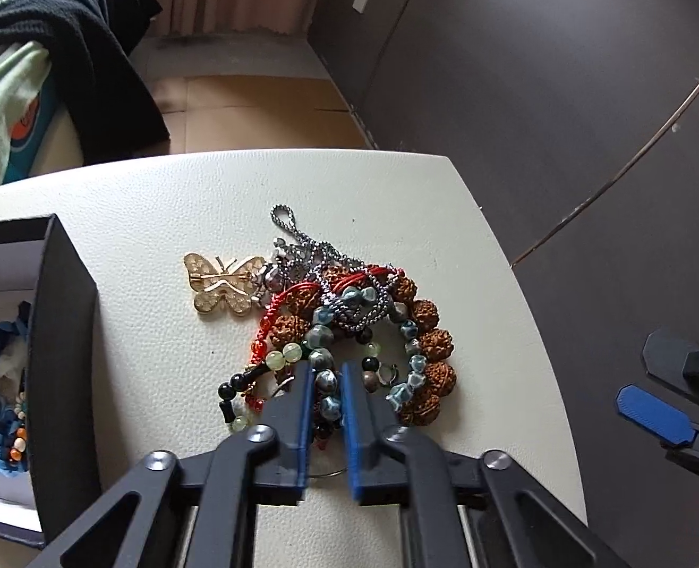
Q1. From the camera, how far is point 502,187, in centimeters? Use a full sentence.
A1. In camera coordinates, point 502,187 has a depth of 57.9 centimeters.

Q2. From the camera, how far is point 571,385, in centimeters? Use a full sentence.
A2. In camera coordinates, point 571,385 has a depth of 48.0 centimeters.

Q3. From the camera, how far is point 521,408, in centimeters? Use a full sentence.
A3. In camera coordinates, point 521,408 has a depth of 17.6 centimeters.

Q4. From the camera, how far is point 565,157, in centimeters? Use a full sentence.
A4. In camera coordinates, point 565,157 has a depth of 44.1 centimeters.

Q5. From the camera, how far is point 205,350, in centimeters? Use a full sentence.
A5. In camera coordinates, point 205,350 has a depth of 13.5 centimeters.

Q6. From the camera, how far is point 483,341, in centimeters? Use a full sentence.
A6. In camera coordinates, point 483,341 has a depth of 18.9 centimeters.

